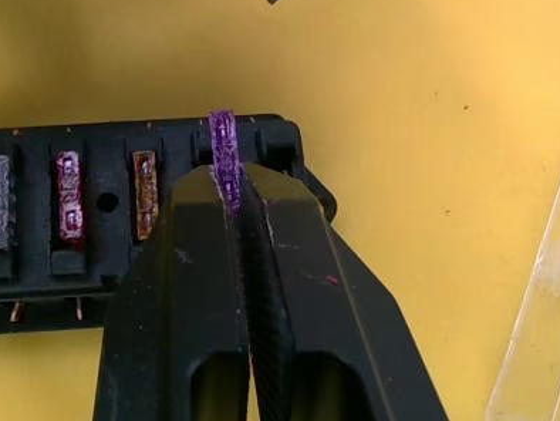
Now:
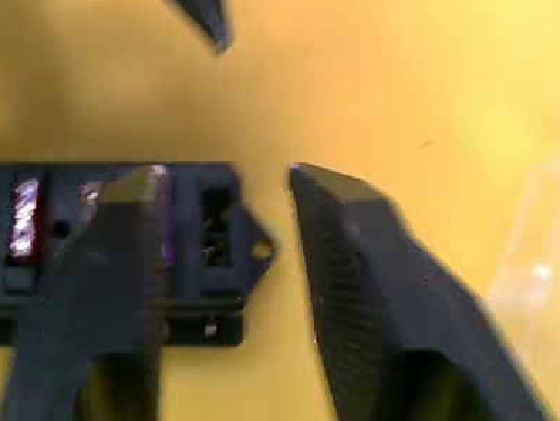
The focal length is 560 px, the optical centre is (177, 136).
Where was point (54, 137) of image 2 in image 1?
[75, 95]
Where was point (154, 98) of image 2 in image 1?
[187, 49]
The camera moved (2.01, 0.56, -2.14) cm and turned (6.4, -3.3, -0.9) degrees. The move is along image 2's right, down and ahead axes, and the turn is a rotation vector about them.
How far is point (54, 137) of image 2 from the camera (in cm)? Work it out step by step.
Same point in image 1: (75, 95)
Lens distortion: small
Without the rotation = (75, 95) rotated by (-6.4, 3.3, 0.9) degrees = (108, 156)
Disparity in x = 108 − 54 = 54 px
Pixels from centre = 108 − 177 = -69 px
Depth = (focal length × move right − pixels from centre × move ahead) / disparity = (560 × 2.01 − (-69) × (-2.14)) / 54 = (1125.6 − 147.66) / 54 = 977.94 / 54 = 18.1 cm
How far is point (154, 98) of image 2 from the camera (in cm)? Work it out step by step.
Same point in image 1: (187, 49)
Lens distortion: small
Without the rotation = (187, 49) rotated by (-6.4, 3.3, 0.9) degrees = (220, 113)
Disparity in x = 220 − 154 = 66 px
Pixels from centre = 220 − 177 = 43 px
Depth = (focal length × move right − pixels from centre × move ahead) / disparity = (560 × 2.01 − 43 × (-2.14)) / 66 = (1125.6 − (-92.02)) / 66 = 1217.62 / 66 = 18.4 cm
